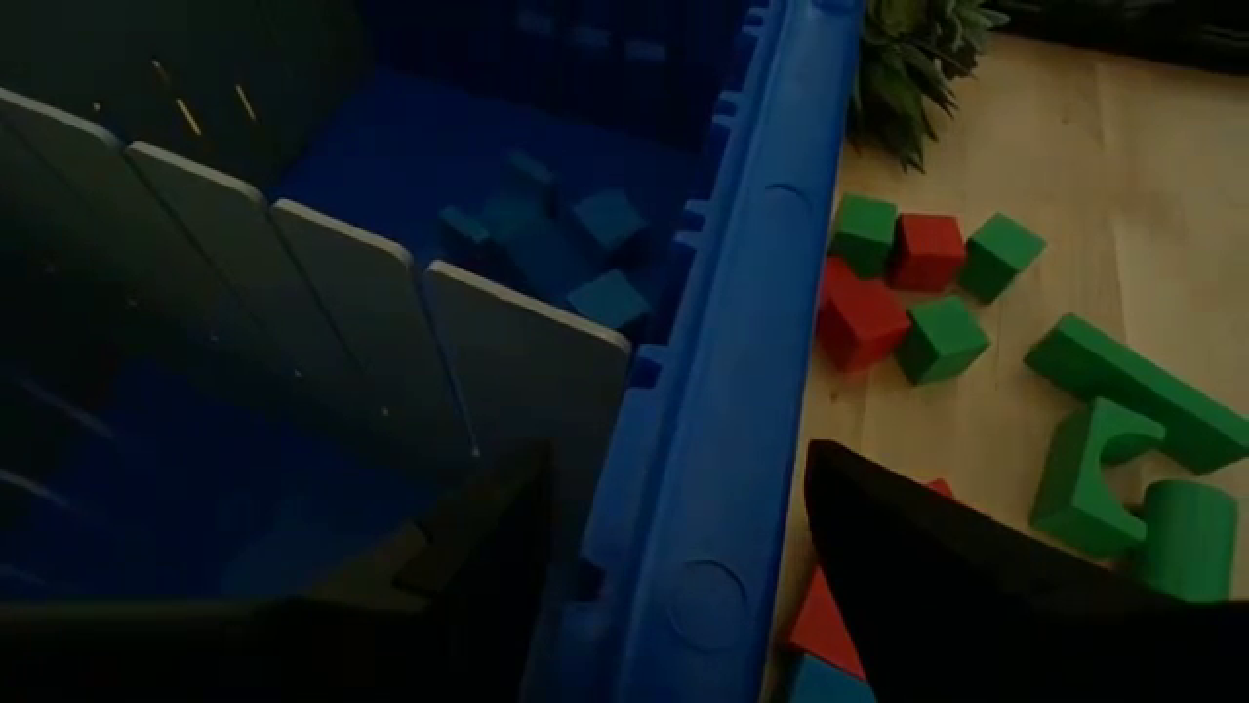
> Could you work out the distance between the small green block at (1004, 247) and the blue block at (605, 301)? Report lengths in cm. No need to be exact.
roughly 22 centimetres
